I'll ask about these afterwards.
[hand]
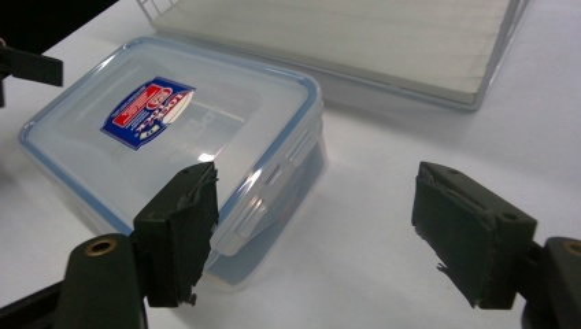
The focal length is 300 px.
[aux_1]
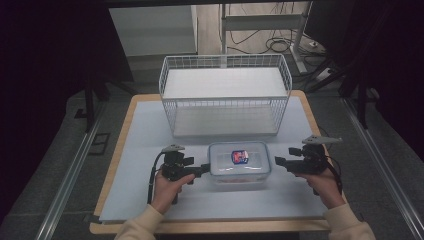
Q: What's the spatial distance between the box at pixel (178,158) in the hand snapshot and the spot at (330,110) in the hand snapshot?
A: Approximately 13.3 centimeters.
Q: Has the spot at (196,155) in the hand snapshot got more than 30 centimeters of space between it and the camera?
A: No.
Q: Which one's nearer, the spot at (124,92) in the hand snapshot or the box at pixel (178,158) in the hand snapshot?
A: The box at pixel (178,158) in the hand snapshot.
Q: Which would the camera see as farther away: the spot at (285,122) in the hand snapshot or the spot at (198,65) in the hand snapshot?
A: The spot at (198,65) in the hand snapshot.
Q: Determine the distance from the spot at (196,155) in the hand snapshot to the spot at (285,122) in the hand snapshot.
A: Approximately 4.9 centimeters.
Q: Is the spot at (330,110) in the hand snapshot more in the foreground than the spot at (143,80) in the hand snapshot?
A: No.
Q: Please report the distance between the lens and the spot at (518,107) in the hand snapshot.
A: Approximately 20.1 centimeters.
